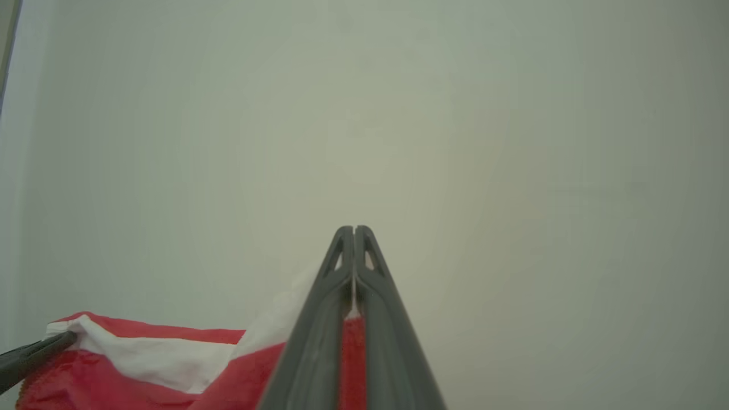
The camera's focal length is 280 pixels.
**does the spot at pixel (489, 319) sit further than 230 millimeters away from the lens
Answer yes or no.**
Yes.

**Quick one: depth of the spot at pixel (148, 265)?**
390 millimeters.

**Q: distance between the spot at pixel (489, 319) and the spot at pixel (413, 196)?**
171 millimeters.

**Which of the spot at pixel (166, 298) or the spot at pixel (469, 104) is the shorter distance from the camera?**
The spot at pixel (469, 104).

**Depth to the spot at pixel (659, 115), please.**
284 millimeters.

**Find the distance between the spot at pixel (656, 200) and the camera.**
280 millimeters.

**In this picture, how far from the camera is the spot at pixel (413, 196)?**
346 millimeters.

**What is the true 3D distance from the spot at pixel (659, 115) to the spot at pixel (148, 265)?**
658 millimeters.

